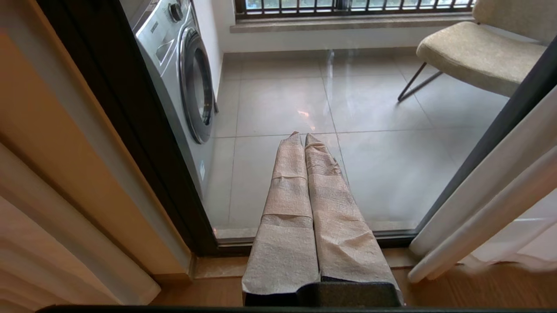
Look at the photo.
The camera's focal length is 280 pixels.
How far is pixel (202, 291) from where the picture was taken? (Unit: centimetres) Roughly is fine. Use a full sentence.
Pixel (202, 291) lies at roughly 108cm from the camera.

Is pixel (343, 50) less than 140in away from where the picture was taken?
Yes

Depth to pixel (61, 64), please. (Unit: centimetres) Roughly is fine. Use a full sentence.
Pixel (61, 64) is at a depth of 47cm.

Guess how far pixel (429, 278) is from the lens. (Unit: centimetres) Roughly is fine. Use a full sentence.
The z-distance from the camera to pixel (429, 278) is 109cm.

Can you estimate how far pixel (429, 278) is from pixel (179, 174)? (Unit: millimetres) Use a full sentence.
Pixel (179, 174) and pixel (429, 278) are 981mm apart.

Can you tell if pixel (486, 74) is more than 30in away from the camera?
Yes

